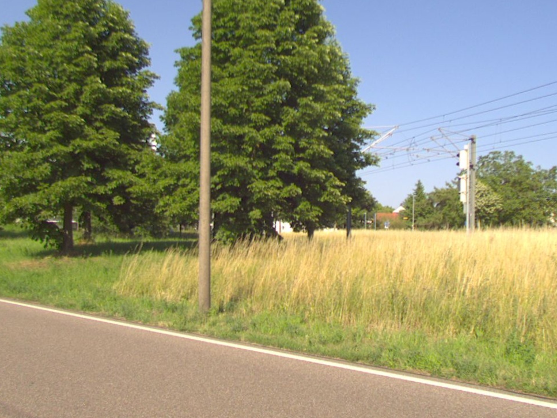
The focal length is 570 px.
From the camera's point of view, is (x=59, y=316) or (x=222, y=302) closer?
(x=59, y=316)

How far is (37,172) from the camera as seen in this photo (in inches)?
768

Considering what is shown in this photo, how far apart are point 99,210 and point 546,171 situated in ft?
206

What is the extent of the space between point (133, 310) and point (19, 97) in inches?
541

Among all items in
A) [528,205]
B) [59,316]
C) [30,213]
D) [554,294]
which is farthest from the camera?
[528,205]

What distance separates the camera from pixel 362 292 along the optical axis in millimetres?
9030

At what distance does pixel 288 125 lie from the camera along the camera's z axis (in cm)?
1889

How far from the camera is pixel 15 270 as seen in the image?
800 inches

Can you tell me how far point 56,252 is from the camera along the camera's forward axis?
21.7m

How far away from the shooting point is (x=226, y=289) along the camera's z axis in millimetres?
11620

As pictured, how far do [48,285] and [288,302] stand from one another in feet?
28.0

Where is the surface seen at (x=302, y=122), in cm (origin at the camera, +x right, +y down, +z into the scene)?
(76, -271, 1866)

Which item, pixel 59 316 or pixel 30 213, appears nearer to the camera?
pixel 59 316

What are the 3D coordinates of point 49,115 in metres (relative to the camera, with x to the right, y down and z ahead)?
(-7.86, -3.11, 19.61)

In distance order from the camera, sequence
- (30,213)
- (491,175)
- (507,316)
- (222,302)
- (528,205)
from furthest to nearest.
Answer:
(491,175) → (528,205) → (30,213) → (222,302) → (507,316)

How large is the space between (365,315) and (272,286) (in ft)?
8.79

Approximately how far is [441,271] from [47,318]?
713 cm

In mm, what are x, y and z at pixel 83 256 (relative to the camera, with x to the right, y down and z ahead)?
(-7652, 1792, 22264)

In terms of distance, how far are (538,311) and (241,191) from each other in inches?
502

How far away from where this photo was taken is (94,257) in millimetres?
22064

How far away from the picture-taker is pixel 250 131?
17380 mm

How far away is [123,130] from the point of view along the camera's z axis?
22.9 meters

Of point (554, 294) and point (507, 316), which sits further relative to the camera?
point (554, 294)
